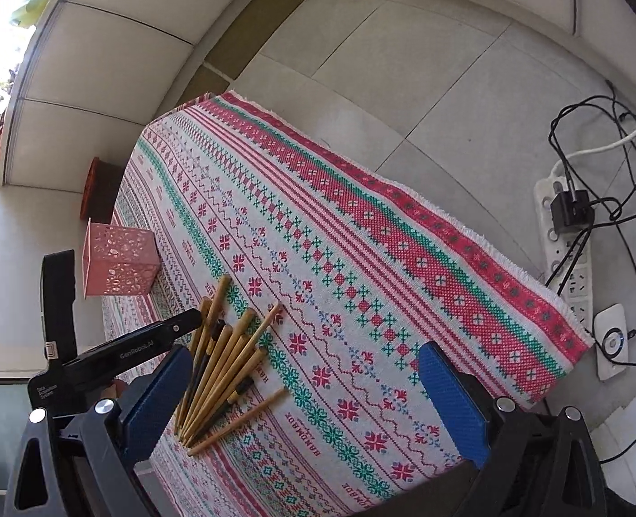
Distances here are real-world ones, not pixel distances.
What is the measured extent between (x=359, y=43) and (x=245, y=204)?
517mm

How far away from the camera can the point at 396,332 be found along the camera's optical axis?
0.144 m

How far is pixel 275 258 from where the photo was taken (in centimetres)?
20.2

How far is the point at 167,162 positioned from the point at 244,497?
448 millimetres

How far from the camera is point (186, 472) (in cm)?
28.8

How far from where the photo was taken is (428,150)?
39.4 centimetres

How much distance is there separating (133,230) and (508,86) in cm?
61.1

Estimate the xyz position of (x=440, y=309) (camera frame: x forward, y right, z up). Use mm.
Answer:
(134, 64, -26)

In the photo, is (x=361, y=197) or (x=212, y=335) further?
(x=212, y=335)

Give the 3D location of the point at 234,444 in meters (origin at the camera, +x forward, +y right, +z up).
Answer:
(0.224, -0.082, -0.184)

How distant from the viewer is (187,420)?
272 millimetres

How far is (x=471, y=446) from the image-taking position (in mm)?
60

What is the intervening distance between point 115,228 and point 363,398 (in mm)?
354

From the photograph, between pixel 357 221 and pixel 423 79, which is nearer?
pixel 357 221

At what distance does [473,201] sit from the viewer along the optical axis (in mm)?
355

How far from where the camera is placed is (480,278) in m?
0.134

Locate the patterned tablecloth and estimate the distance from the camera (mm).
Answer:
(356, 260), 162 mm

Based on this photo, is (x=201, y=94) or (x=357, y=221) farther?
(x=201, y=94)
